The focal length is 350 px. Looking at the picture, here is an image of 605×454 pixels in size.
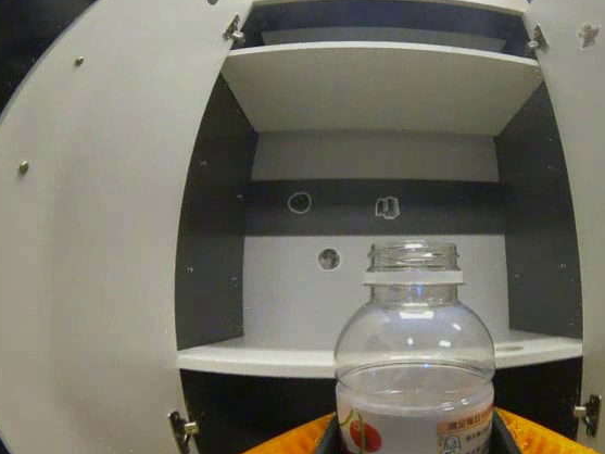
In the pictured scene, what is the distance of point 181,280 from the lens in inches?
14.72

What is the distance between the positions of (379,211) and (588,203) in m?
0.351

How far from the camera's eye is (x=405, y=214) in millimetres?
578

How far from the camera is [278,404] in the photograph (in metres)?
0.505

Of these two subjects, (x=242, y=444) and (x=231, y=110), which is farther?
(x=231, y=110)

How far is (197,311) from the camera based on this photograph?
0.414 meters

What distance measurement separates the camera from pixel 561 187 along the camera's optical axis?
339 mm

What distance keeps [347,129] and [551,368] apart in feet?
1.846

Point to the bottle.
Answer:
(416, 407)

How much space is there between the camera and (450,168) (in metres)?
0.585

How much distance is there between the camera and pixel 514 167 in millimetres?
492

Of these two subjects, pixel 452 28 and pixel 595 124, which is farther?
pixel 452 28

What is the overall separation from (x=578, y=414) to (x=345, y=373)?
0.333 meters

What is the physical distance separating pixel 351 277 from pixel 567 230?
351 millimetres

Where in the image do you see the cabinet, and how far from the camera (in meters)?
(375,82), 0.482 meters

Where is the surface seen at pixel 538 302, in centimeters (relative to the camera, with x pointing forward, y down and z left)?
(39.7, 12.0, -32.9)

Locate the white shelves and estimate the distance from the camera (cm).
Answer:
[289, 360], 32.8 cm

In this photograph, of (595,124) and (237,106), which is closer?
(595,124)

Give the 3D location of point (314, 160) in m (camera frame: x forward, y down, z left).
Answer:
(0.621, -0.136, -0.017)

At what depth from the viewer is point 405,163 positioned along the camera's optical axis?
59.7cm
